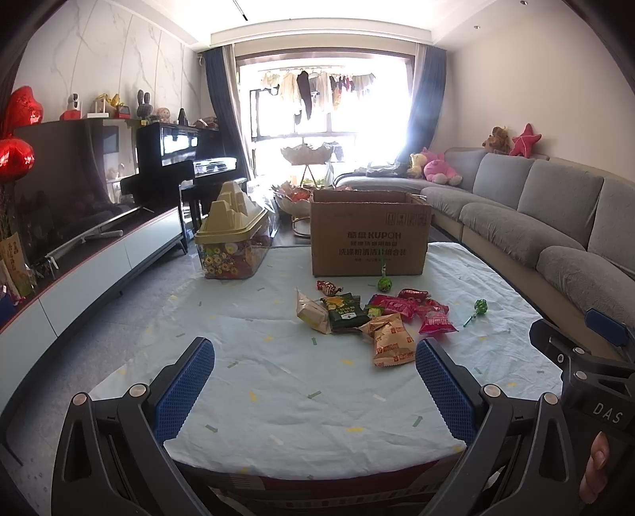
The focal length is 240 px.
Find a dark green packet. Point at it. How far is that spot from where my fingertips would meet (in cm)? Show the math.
Where the fingertips would meet: at (314, 333), depth: about 13.1 cm
Dark green packet: at (347, 314), depth: about 33.7 cm
Forward = object depth - fingertip depth = 33.7 - 13.1 = 20.6 cm
Right of the fingertips: about 4.6 cm
Down from the fingertips: about 2.8 cm
Straight-line distance = sqrt(forward^2 + right^2 + down^2) = sqrt(20.6^2 + 4.6^2 + 2.8^2) = 21.3 cm
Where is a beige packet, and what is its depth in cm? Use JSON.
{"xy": [314, 314], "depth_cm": 33.3}
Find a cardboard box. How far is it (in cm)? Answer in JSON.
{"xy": [356, 226], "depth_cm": 43.6}
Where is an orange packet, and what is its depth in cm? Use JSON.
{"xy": [395, 346], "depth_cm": 27.3}
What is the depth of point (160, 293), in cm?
122.7
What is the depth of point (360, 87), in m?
2.815
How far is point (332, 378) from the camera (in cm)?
26.3
